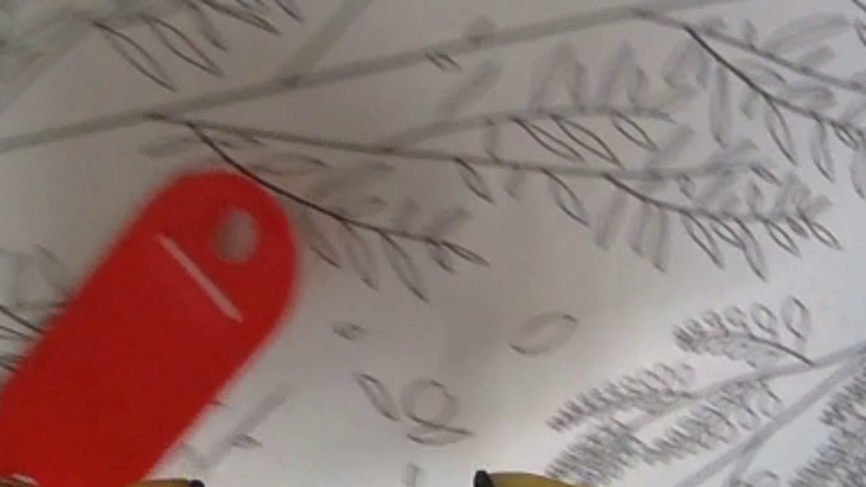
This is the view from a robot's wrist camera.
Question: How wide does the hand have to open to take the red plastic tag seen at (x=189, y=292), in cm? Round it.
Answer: 2 cm

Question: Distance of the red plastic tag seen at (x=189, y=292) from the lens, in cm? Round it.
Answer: 11 cm

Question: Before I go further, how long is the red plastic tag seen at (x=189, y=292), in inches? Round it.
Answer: 2 in

